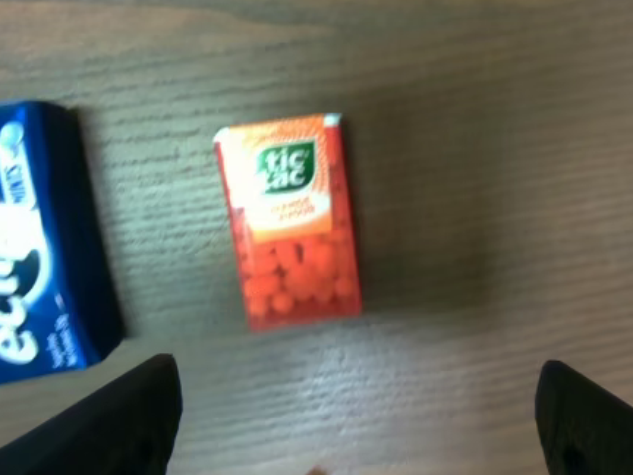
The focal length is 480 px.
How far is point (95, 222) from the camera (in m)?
0.156
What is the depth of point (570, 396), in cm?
7.8
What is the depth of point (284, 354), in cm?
17.2
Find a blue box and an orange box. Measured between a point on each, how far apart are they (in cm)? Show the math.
Blue box: pixel (9, 242), depth ≈ 13.1 cm
Orange box: pixel (289, 220), depth ≈ 14.2 cm
Difference across the image ≈ 7.7 cm
Depth difference = 14.2 - 13.1 = 1.1 cm
Distance = sqrt(difference across the image^2 + depth difference^2) = sqrt(7.7^2 + 1.1^2) = 7.8 cm
